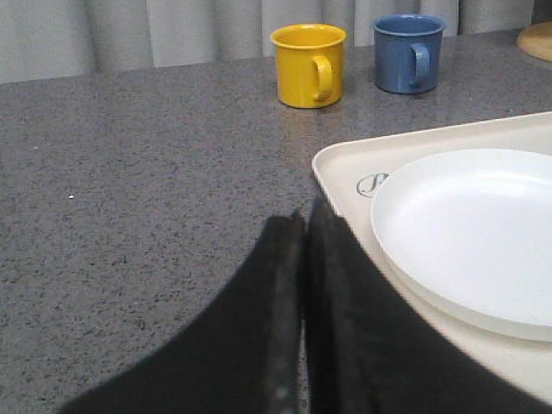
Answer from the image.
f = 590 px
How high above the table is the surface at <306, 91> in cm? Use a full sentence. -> Measured up from the table, the surface at <306, 91> is at 1.9 centimetres.
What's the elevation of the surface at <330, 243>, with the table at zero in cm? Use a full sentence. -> Measured up from the table, the surface at <330, 243> is at 17.7 centimetres.
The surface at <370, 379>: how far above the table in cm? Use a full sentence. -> The surface at <370, 379> is 18.8 centimetres above the table.
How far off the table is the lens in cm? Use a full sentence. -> The lens's height over the table is 24.2 centimetres.
